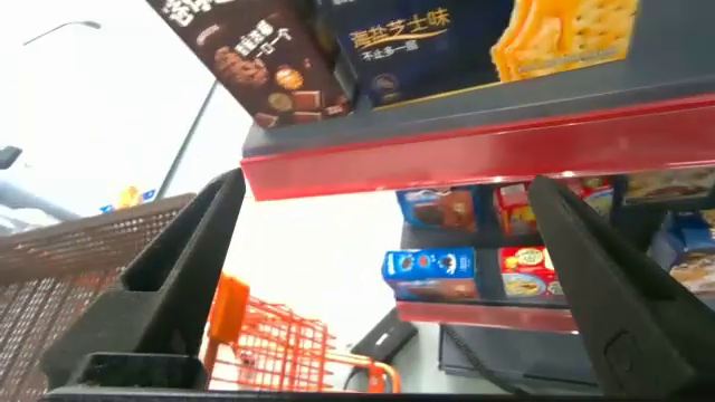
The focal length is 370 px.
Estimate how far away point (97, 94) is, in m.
1.480
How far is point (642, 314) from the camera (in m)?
0.073
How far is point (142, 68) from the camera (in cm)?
166.4
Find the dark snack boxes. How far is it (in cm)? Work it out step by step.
Position in the image: (448, 45)
Edges: (345, 53), (626, 53)
Size in pixels = 626 - 345 = 281 px
Real size: about 14.7 cm
Distance from the camera = focal length * real size / size in pixels = 370 * 14.7 / 281 = 19.4 cm
